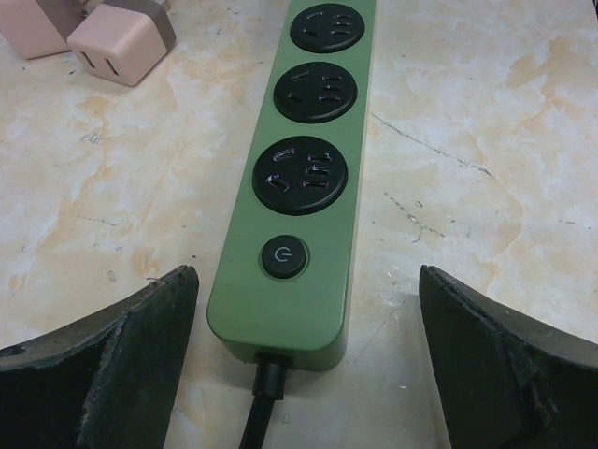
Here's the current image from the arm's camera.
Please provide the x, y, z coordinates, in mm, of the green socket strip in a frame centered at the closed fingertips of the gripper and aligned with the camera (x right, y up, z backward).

(-9, -9, 21)

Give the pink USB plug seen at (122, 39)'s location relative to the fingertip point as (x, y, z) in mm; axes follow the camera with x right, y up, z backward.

(-100, 119, -68)

